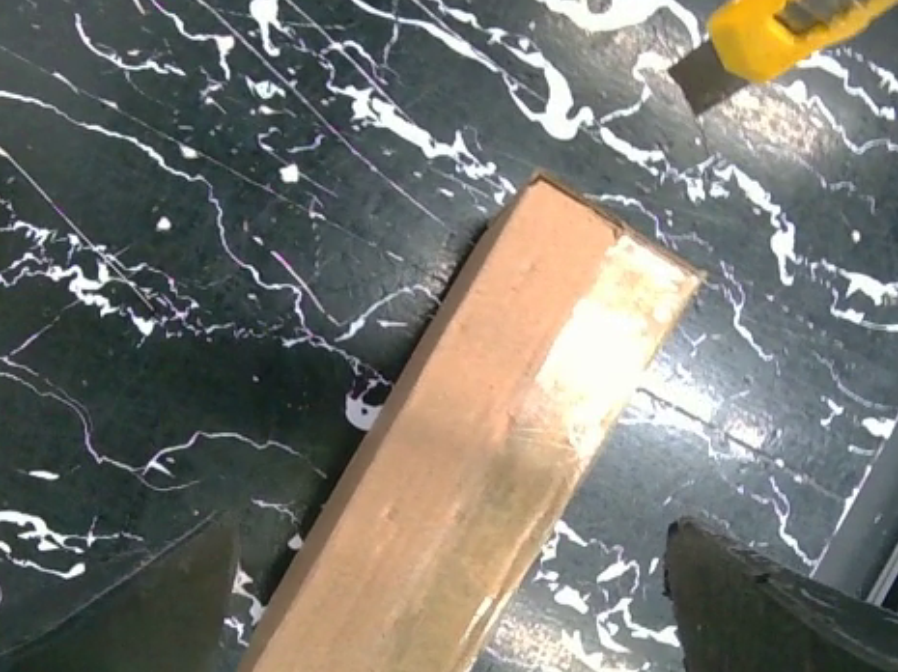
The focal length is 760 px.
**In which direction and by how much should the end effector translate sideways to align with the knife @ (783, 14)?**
71mm to the right.

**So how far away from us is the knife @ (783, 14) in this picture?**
160mm.

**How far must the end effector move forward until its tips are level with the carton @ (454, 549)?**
24mm.

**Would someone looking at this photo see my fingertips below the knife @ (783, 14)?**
Yes.

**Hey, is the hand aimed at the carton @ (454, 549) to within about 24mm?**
No.

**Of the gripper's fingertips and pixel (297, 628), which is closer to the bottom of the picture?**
Pixel (297, 628).

